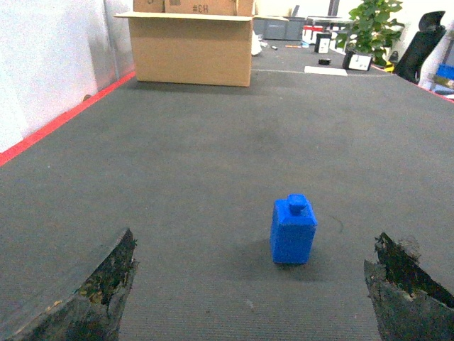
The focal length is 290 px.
Q1. What distance along the pointing axis separates the jaws from the blue crate near <294, 224>?
A1. Roughly 0.185 m

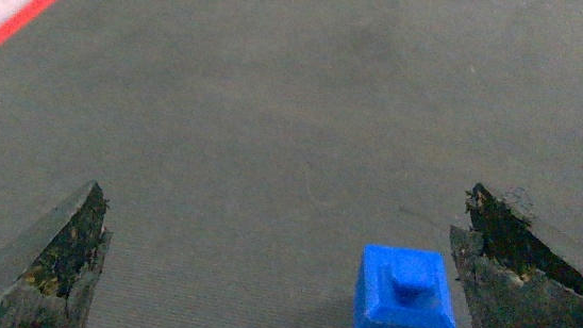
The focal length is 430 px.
Q2. What distance along the pointing axis separates the jaws from the blue crate?
A2. Roughly 0.069 m

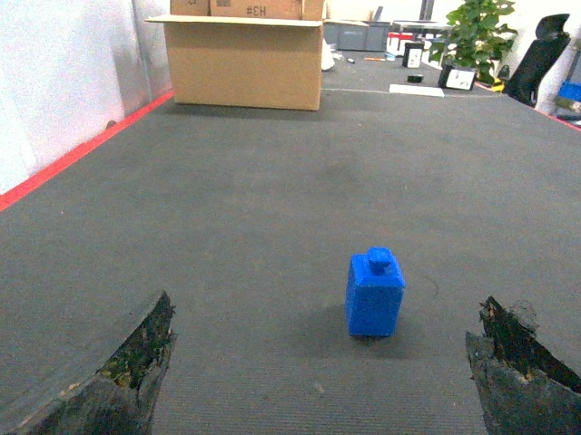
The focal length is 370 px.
Q3. What distance along the pointing axis separates the jaws from the blue crate near <376, 285>?
A3. Roughly 0.186 m

